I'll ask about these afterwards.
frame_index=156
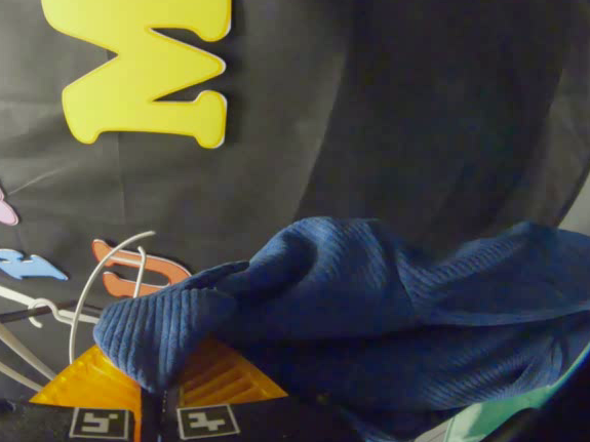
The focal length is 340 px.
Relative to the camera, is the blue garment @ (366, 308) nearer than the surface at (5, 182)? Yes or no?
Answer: yes
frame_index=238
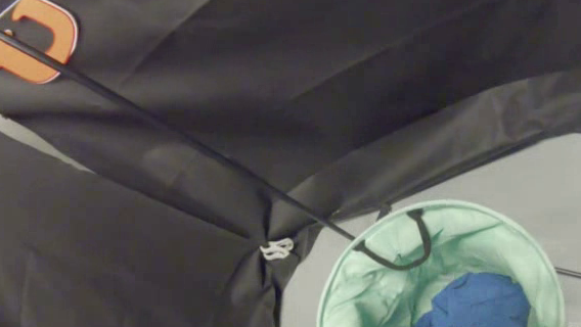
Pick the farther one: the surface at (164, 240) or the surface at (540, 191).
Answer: The more distant is the surface at (164, 240).
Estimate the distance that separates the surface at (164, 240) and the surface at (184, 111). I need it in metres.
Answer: I'd say 0.52 metres.
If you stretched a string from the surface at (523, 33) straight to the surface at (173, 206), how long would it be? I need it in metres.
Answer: Around 1.15 metres, point to point.
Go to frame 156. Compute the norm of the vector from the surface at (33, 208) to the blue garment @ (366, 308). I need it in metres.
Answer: Looks like 0.80 metres.
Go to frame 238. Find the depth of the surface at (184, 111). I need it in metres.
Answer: Roughly 0.76 metres from the viewpoint.
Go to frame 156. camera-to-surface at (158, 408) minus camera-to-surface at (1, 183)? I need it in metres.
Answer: That's about -0.47 metres.
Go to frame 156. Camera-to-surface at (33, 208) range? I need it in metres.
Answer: It's about 0.61 metres away.
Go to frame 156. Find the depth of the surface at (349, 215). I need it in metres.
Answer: 0.67 metres or so.
